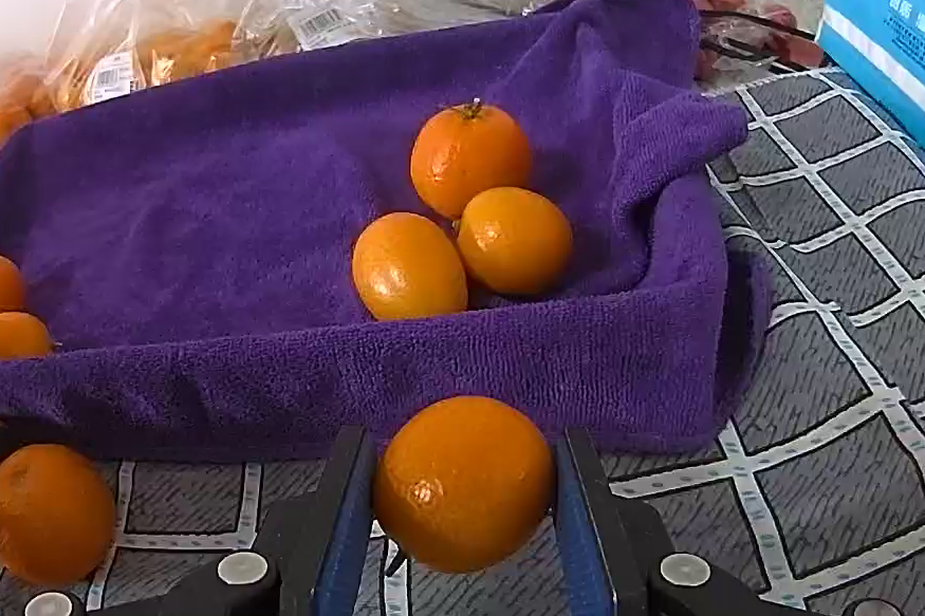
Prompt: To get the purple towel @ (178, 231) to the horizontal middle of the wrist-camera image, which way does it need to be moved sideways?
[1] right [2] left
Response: [1]

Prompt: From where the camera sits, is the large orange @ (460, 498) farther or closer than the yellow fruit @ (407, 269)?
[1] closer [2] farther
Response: [1]

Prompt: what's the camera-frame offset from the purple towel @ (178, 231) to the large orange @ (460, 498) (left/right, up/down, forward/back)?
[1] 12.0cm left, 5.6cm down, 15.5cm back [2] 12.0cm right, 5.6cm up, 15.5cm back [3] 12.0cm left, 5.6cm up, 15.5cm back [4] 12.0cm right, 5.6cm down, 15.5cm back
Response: [4]

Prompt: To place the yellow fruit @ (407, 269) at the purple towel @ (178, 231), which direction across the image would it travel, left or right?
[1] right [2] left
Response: [2]

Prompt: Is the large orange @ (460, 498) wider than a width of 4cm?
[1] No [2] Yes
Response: [1]

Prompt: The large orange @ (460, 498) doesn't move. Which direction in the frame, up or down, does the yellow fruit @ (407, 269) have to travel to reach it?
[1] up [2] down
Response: [2]

